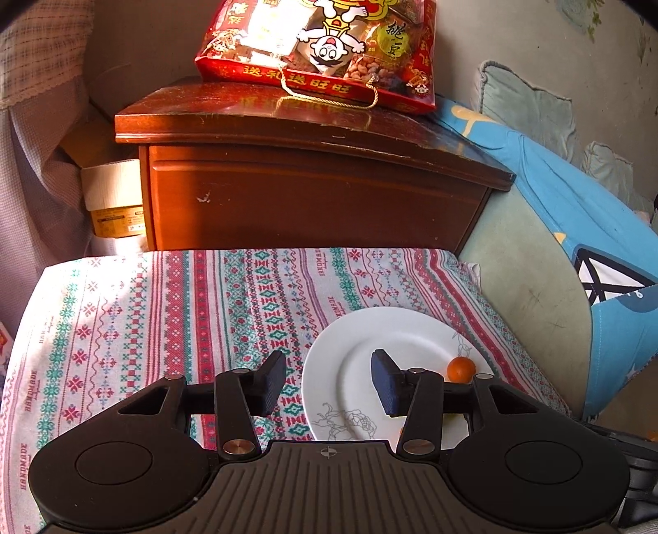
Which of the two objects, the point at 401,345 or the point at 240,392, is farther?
the point at 401,345

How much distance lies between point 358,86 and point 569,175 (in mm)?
331

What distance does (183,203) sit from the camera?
29.2cm

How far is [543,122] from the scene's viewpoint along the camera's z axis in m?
0.55

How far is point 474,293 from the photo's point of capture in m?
0.39

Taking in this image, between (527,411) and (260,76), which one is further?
(260,76)

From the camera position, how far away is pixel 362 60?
377 mm

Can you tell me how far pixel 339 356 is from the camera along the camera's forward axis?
268 mm

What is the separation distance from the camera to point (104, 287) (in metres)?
0.26

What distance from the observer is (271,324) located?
0.28 metres

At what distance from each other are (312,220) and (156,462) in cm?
32.0

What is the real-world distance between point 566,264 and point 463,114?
0.32 metres

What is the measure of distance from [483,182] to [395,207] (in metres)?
0.13

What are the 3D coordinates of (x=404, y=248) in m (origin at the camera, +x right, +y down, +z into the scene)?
(0.100, -0.048, 0.409)

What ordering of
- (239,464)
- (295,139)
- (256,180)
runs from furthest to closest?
(256,180), (295,139), (239,464)

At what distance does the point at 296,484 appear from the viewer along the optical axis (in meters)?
0.05

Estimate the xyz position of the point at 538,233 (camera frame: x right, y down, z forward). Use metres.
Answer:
(0.268, -0.065, 0.327)

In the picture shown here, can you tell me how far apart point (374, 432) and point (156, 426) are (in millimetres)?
200

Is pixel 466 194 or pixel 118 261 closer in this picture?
pixel 118 261

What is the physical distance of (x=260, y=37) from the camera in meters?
0.33

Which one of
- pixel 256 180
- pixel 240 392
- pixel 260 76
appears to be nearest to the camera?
pixel 240 392

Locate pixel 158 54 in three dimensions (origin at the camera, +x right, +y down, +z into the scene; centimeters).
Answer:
(-36.0, -48.0, 43.0)

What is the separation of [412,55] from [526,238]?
330 mm
